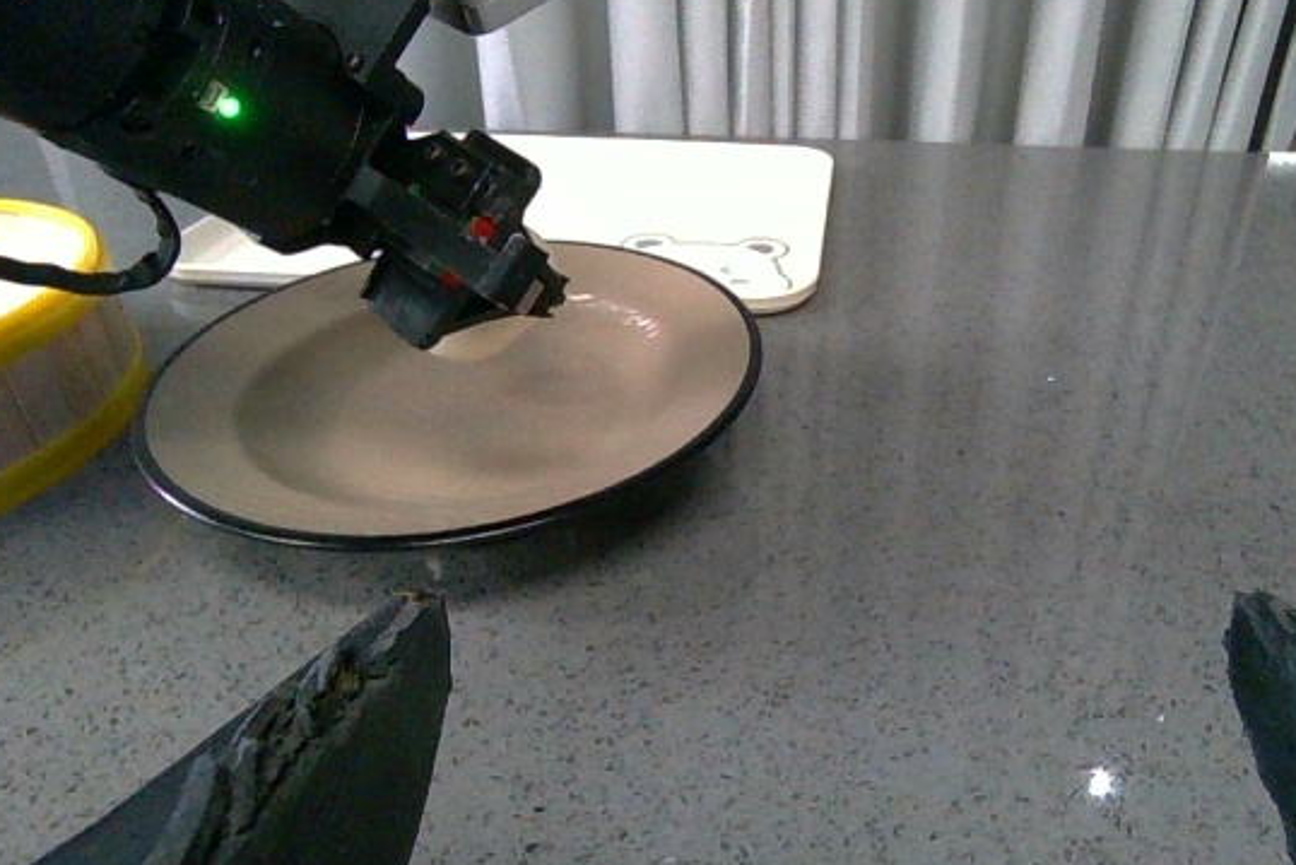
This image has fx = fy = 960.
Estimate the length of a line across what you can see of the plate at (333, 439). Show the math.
True span ~ 21.1 cm
Opposite edges: (136, 435), (759, 364)
Span in pixels = sqrt((759 - 136)**2 + (435 - 364)**2) = 627 px
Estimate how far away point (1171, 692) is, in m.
0.282
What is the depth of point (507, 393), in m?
0.393
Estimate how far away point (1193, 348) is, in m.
0.474
